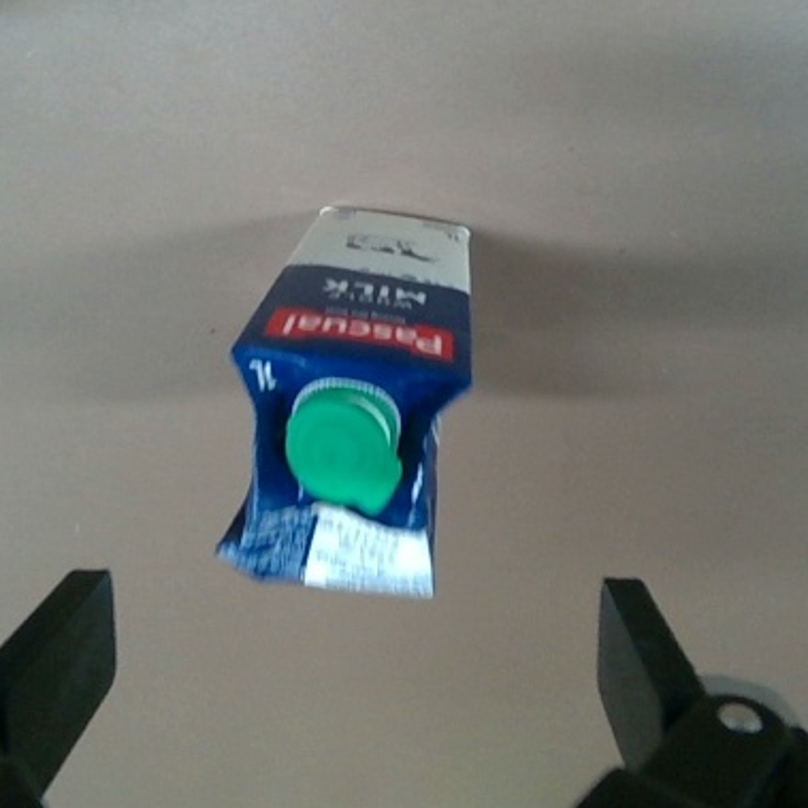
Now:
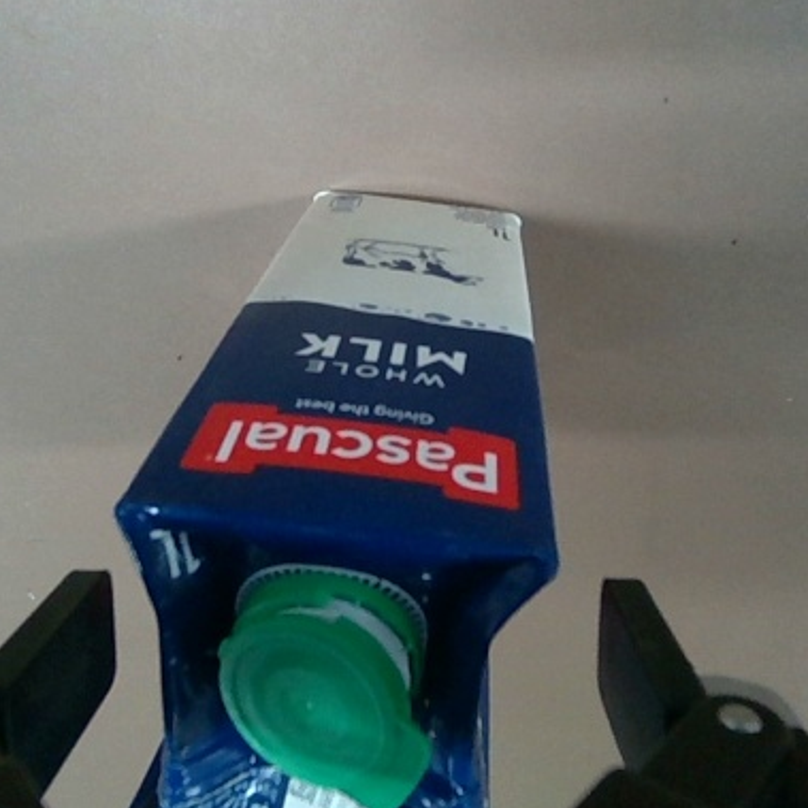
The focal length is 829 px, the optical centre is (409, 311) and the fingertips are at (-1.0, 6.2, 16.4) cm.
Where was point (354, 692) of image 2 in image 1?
[361, 440]
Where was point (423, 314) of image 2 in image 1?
[399, 275]
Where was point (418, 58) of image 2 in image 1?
[400, 116]
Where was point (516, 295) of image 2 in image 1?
[460, 269]
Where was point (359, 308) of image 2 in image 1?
[359, 270]
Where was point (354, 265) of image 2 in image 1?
[354, 248]
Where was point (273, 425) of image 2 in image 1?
[313, 318]
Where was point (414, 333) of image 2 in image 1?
[394, 283]
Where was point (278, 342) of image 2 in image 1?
[310, 283]
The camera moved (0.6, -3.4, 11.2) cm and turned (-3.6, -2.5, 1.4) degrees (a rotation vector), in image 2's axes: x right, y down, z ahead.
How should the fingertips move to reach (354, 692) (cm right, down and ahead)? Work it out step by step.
Same point in image 1: (361, 440)
Lens distortion: small
With the camera's turn undone = (361, 440) rotated by (3.6, 2.5, -1.4) degrees = (400, 388)
Disparity in y = 388 − 692 = -304 px
Pixels from centre = 388 − 311 = 77 px
Depth = (focal length × move down − pixels from centre × move ahead) ÷ disparity = (829 × (-3.4) − 77 × 11.2) ÷ (-304) = (-2818.6 − 862.4) ÷ (-304) = -3681 ÷ (-304) = 12.1 cm
Right of the camera = (x − centre x) × depth ÷ focal length = (354 − 409) × 12.1 ÷ 829 = -0.8 cm
Down from the camera = (y − centre y) × depth ÷ focal length = (692 − 311) × 12.1 ÷ 829 = 5.6 cm
From the fingertips = (right, down, depth) − fingertips = (-0.8, 5.6, 12.1) − (-1.0, 6.2, 16.4) = (0.2, -0.6, -4.3) cm
Between the fingers? maybe
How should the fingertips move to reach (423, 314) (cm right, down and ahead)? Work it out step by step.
Same point in image 1: (399, 275)
Lens distortion: small
With the camera's turn undone = (399, 275) rotated by (3.6, 2.5, -1.4) degrees = (434, 222)
Disparity in y = 222 − 314 = -92 px
Pixels from centre = 222 − 311 = -89 px
Depth = (focal length × move down − pixels from centre × move ahead) ÷ disparity = (829 × (-3.4) − (-89) × 11.2) ÷ (-92) = (-2818.6 − (-996.8)) ÷ (-92) = -1821.8 ÷ (-92) = 19.8 cm
Right of the camera = (x − centre x) × depth ÷ focal length = (423 − 409) × 19.8 ÷ 829 = 0.3 cm
Down from the camera = (y − centre y) × depth ÷ focal length = (314 − 311) × 19.8 ÷ 829 = 0.1 cm
From the fingertips = (right, down, depth) − fingertips = (0.3, 0.1, 19.8) − (-1.0, 6.2, 16.4) = (1.3, -6.1, 3.4) cm
Between the fingers? no
